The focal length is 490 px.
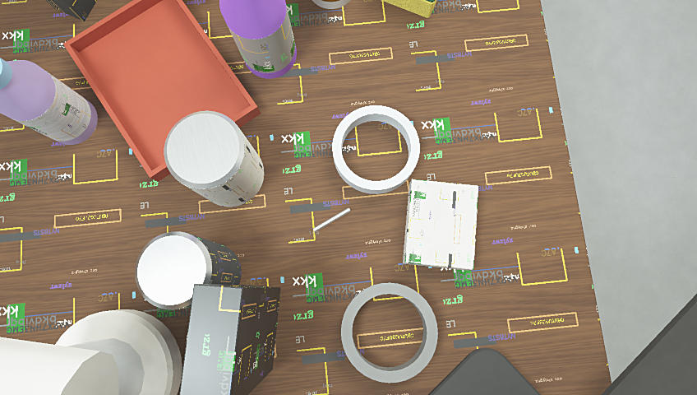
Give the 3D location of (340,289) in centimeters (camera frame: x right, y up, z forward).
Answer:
(-0.8, -9.9, 53.3)

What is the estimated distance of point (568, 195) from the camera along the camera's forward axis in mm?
550

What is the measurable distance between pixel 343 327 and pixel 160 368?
7.27 inches

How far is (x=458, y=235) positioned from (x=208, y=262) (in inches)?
9.98

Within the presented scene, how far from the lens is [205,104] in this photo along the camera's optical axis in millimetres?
568

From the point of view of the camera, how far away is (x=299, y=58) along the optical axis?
581 millimetres

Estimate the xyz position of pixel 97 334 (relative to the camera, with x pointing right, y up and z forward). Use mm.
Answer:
(-250, -136, 492)

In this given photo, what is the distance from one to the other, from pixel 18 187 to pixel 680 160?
164.3 centimetres

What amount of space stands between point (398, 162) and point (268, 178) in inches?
5.80

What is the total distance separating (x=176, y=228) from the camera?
546mm

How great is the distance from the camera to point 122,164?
56.0 cm

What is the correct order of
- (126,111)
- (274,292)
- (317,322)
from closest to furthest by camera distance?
1. (274,292)
2. (317,322)
3. (126,111)

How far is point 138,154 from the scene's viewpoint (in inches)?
21.21

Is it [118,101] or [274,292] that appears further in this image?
[118,101]

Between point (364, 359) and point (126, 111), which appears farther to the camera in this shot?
point (126, 111)

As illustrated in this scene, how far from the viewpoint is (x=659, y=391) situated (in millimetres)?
373

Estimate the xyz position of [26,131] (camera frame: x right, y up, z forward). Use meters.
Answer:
(-0.370, 0.076, 0.567)

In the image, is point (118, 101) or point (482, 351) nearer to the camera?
point (482, 351)

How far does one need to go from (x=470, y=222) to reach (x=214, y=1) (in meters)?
0.399

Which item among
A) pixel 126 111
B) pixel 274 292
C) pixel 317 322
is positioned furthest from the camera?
pixel 126 111

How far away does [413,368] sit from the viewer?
0.495m

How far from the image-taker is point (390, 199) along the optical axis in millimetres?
550

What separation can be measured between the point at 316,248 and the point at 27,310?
318 millimetres
